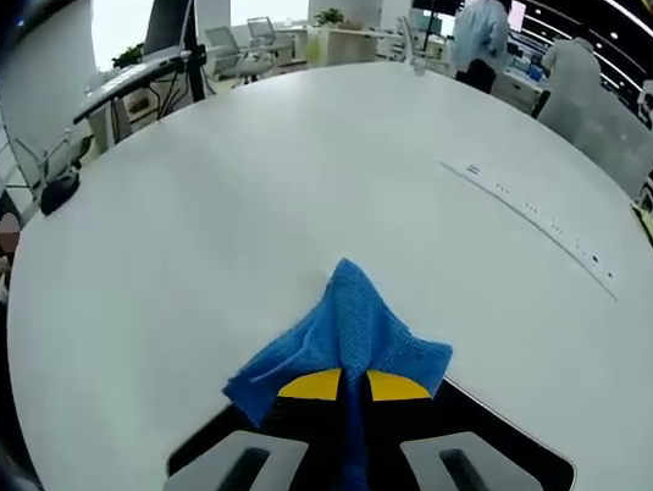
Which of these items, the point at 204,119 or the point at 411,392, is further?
the point at 204,119

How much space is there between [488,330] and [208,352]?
0.619 feet

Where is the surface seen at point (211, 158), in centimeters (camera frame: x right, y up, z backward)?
(-13.9, 10.6, -27.6)

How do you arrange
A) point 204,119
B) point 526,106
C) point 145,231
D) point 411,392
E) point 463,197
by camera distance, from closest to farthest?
point 411,392, point 145,231, point 463,197, point 204,119, point 526,106

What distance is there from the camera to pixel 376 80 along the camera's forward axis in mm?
522

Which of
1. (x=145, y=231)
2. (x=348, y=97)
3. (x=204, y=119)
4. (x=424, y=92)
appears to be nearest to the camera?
(x=145, y=231)

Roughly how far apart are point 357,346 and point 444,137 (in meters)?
0.342

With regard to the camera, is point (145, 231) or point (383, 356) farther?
point (145, 231)

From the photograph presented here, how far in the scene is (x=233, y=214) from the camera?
215mm

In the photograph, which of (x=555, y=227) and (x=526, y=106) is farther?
(x=526, y=106)

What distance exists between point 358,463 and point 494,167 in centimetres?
36.2

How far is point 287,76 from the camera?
1.727ft

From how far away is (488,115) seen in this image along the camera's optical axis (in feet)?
1.460

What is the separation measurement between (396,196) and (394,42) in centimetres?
474.9

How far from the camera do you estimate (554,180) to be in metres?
0.295

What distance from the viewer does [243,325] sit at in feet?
0.498

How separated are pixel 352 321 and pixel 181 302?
0.123 meters

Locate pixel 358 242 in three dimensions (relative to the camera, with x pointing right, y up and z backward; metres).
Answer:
(0.024, 0.002, -0.196)

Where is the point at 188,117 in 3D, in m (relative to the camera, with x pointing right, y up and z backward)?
(-0.252, 0.233, -0.377)

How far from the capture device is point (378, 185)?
0.797 ft

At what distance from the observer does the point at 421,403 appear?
7.3 centimetres

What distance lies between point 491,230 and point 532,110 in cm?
234.5

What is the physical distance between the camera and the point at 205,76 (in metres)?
0.556
